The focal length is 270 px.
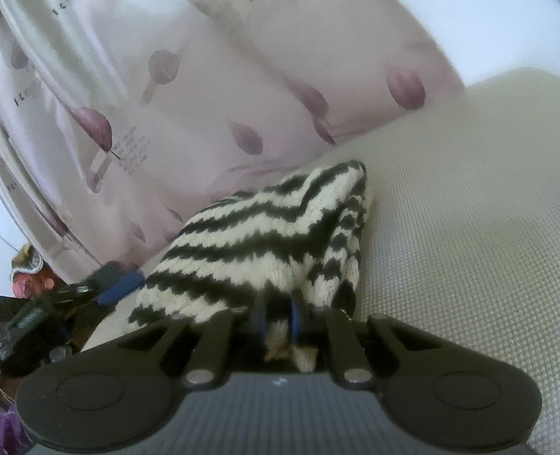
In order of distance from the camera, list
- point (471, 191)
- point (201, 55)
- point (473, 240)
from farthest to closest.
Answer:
point (201, 55) → point (471, 191) → point (473, 240)

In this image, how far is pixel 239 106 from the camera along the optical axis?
1.458 ft

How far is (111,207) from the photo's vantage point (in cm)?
73.5

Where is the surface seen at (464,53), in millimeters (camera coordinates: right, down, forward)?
(288, -277, 277)

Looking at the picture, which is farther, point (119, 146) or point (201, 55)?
point (119, 146)

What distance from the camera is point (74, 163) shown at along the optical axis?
2.163ft

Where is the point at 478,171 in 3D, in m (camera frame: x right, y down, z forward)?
(0.170, -0.049, 0.179)

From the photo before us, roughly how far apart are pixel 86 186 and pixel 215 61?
24.40 inches

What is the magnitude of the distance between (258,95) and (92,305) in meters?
0.402

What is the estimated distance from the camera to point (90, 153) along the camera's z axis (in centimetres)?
60.8

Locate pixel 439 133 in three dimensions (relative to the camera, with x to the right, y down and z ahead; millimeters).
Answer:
(189, -114, 264)

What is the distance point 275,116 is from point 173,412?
0.466m

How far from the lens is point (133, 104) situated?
463 millimetres

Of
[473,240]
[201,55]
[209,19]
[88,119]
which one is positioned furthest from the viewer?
[88,119]

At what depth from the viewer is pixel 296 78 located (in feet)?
1.176

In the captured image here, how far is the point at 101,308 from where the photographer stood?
219 mm

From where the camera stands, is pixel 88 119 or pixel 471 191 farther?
pixel 88 119

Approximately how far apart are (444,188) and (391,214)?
5.4 cm

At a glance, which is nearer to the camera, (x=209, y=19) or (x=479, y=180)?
(x=479, y=180)

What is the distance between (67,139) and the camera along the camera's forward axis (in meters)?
0.599

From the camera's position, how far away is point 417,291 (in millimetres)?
147

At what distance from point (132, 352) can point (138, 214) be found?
0.766 m

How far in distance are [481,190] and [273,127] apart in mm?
372
